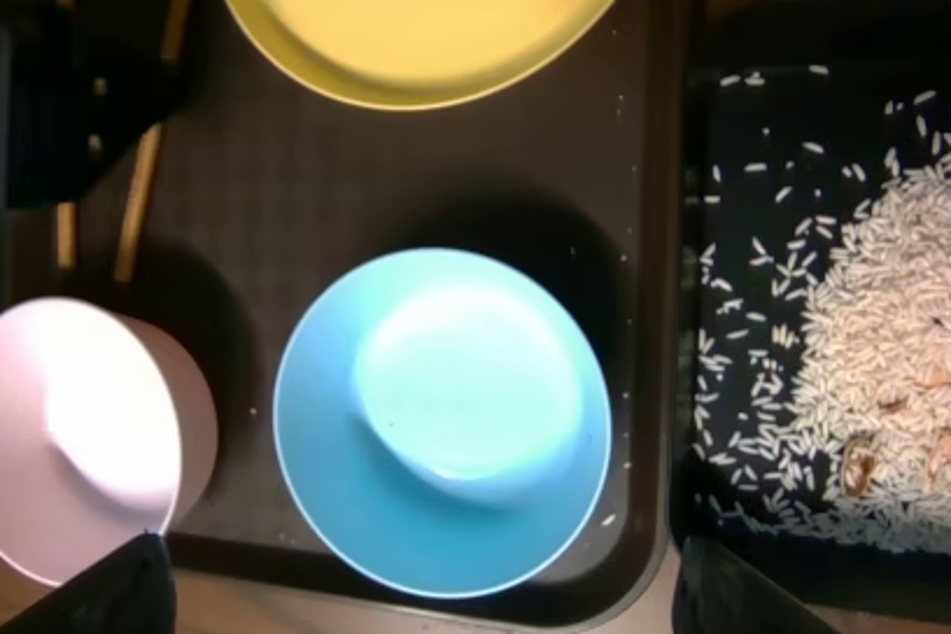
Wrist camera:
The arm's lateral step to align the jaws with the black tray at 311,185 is five centimetres to the left.
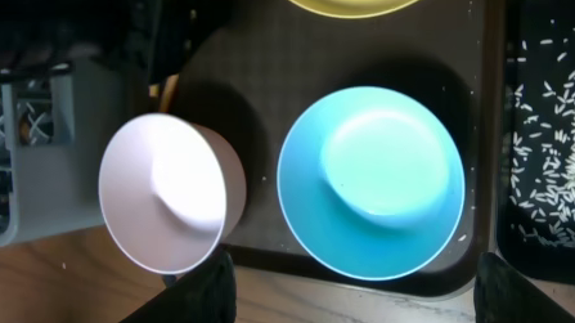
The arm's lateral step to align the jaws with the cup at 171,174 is sixteen centimetres to the left.
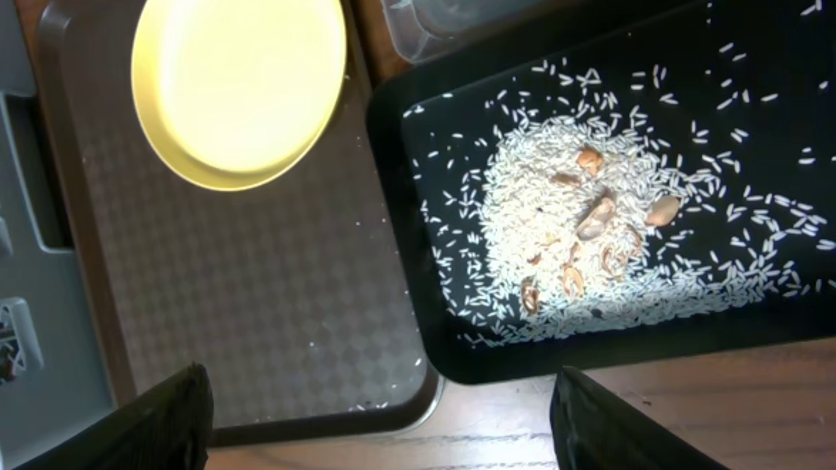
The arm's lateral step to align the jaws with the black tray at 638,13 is fourteen centimetres to the right.
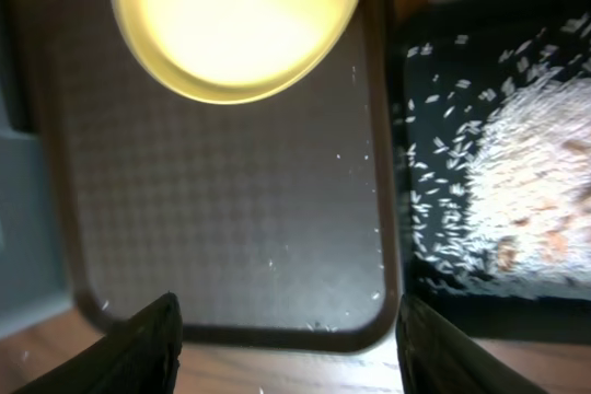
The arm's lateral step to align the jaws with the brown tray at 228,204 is five centimetres to the left.
